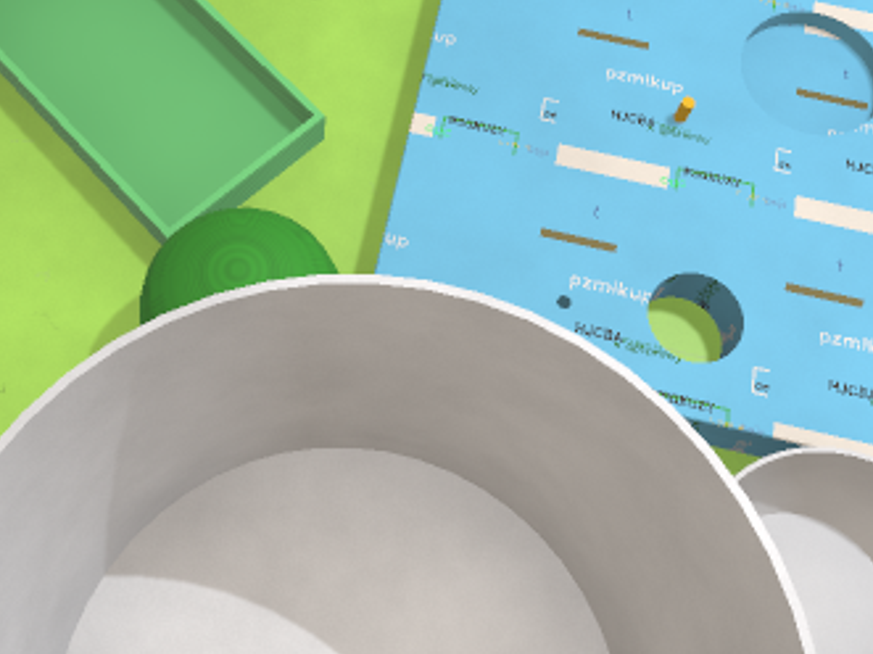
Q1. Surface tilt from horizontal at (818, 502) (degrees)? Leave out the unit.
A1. 52

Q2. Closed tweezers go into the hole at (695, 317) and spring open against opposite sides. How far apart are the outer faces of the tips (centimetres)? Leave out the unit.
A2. 3.3

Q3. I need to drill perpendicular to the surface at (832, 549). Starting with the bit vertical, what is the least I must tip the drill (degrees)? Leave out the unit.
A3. 0

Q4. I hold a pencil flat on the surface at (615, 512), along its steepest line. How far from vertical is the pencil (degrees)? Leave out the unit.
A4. 3

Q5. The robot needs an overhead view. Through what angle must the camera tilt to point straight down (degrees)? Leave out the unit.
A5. 21

